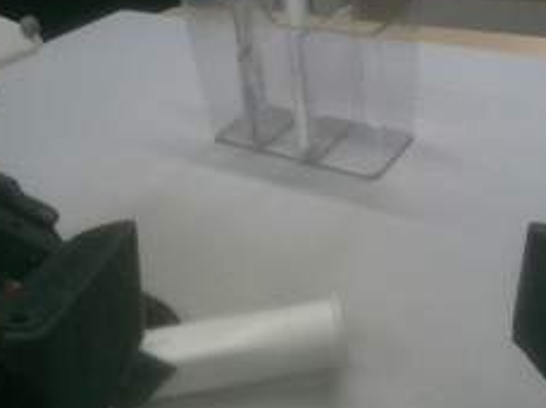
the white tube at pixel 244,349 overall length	2.5 in
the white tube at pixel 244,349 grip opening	1.0 in
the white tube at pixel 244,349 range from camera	7.2 in
